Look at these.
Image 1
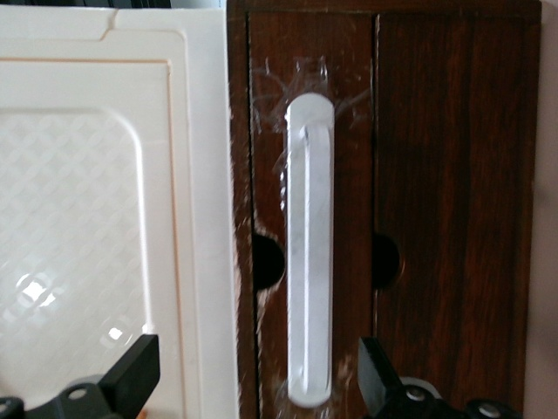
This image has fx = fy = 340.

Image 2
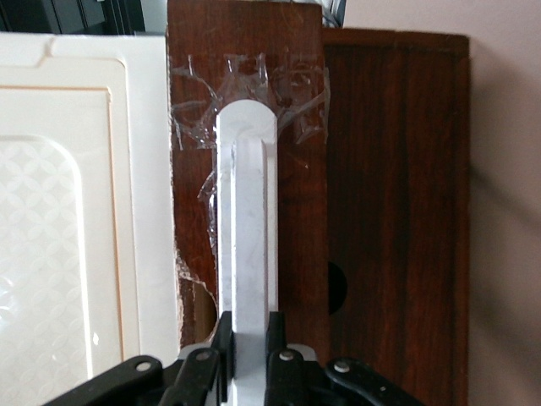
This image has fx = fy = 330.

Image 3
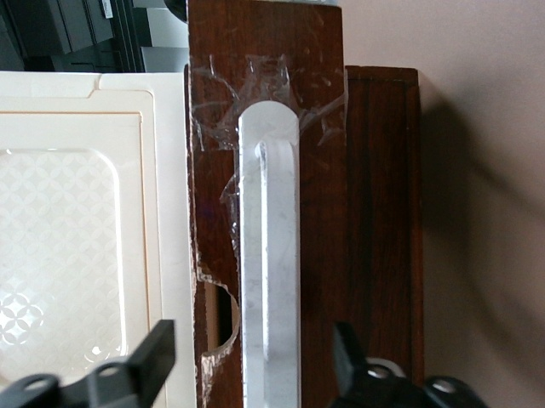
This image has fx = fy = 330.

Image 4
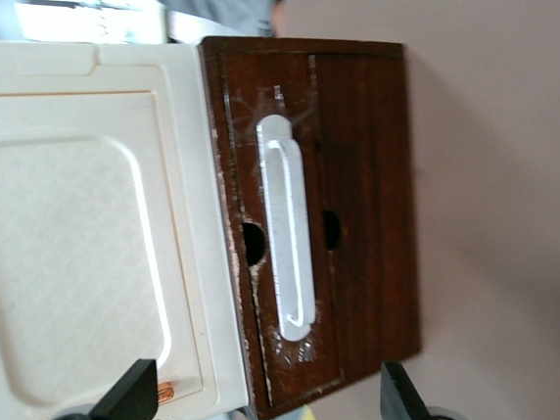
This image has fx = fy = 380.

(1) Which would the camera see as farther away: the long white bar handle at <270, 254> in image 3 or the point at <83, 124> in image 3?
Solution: point at <83, 124> in image 3
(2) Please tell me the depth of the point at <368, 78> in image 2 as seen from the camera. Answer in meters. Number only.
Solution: 0.219
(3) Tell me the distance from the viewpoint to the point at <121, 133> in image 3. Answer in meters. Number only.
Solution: 0.286
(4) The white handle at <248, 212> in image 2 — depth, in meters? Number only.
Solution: 0.135
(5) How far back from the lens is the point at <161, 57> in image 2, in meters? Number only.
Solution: 0.216
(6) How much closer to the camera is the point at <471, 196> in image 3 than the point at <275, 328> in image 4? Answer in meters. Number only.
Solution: 0.120
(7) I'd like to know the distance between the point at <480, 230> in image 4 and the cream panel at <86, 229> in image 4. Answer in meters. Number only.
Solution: 0.338
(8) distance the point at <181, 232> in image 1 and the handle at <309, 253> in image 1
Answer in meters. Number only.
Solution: 0.092
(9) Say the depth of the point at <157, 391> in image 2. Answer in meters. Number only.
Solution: 0.103
